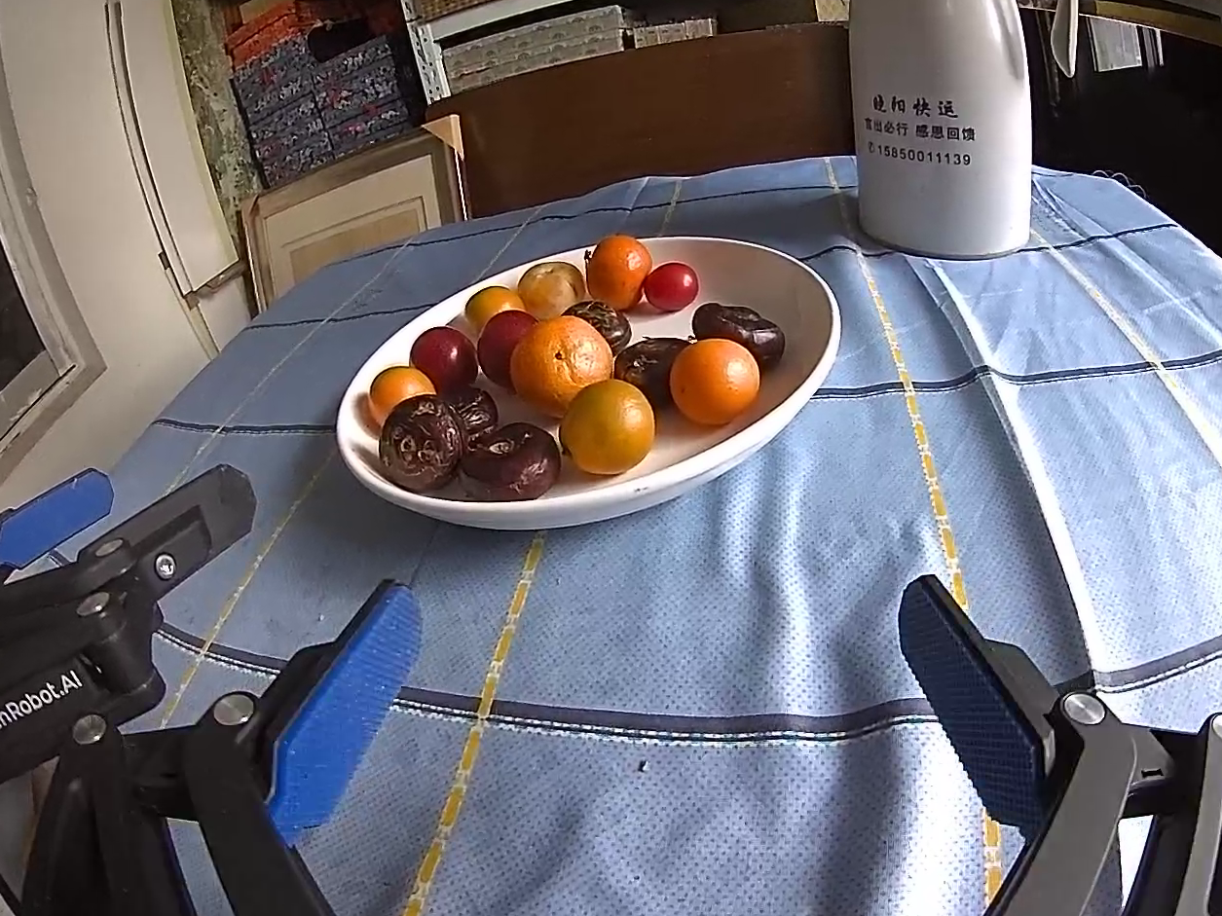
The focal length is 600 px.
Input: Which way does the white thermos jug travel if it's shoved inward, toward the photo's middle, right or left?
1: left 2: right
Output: 1
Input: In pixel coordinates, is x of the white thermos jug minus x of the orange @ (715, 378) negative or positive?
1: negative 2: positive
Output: 2
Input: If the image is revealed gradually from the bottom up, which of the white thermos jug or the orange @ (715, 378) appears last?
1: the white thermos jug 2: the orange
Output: 1
